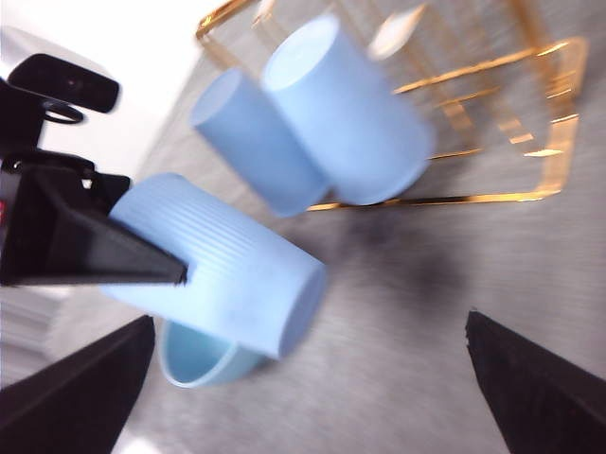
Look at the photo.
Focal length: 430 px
Prompt: Estimate how far the gold cup rack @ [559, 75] sits to the left or right of the gripper tips. A rough figure will do. Write numbers in words.
Response: Right six inches.

Prompt: Along the approach axis, how far is the gold cup rack ahead of the jaws? A rough figure will do. Write numbers in words.
Response: Seven inches.

